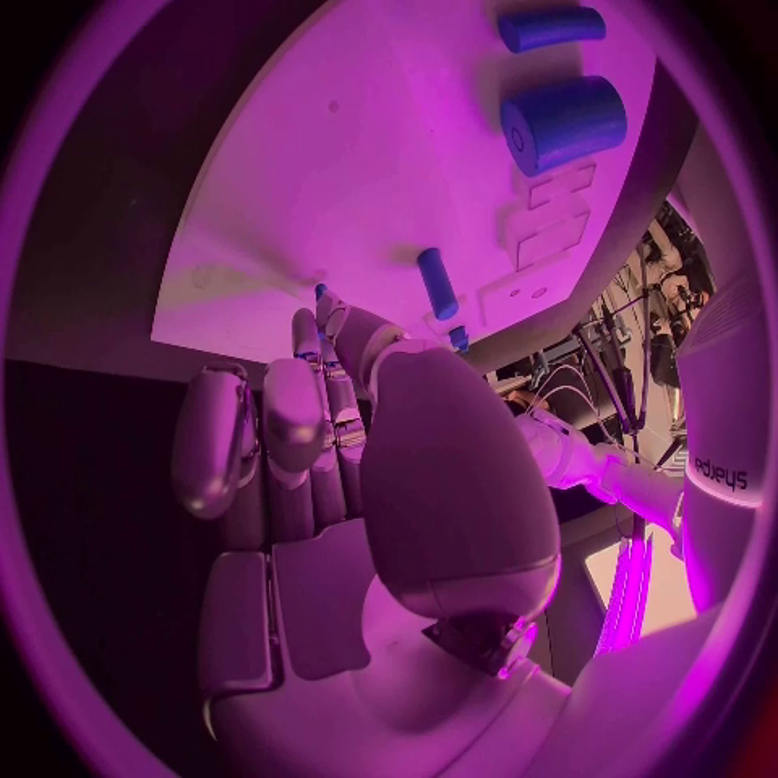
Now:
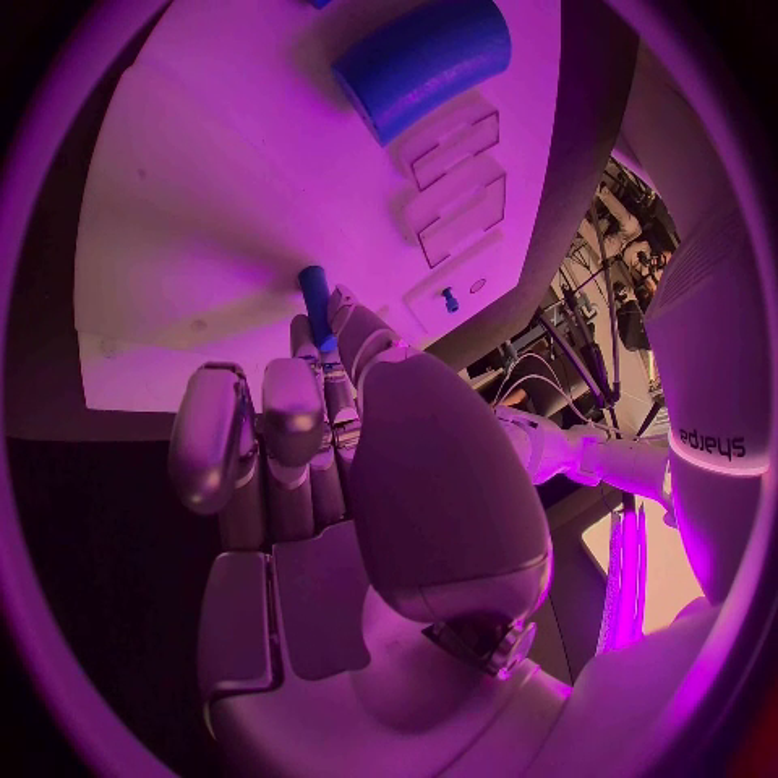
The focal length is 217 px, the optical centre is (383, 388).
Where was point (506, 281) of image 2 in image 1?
[561, 293]
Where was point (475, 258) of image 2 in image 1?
[545, 269]
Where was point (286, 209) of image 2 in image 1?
[427, 192]
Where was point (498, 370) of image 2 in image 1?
[527, 377]
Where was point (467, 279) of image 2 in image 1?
[533, 286]
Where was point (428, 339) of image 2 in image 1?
[484, 332]
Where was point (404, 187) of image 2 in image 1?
[513, 201]
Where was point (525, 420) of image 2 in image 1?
[559, 426]
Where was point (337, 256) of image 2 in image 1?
[448, 244]
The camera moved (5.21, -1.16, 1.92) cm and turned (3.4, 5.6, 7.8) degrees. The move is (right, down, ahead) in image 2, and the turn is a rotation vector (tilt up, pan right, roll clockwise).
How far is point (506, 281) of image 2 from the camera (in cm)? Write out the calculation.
In image 1: (561, 293)
Lens distortion: too large to triangulate
Estimated depth ≈ 27.1 cm
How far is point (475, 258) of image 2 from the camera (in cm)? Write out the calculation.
In image 1: (545, 269)
Lens distortion: too large to triangulate
Estimated depth ≈ 19.0 cm
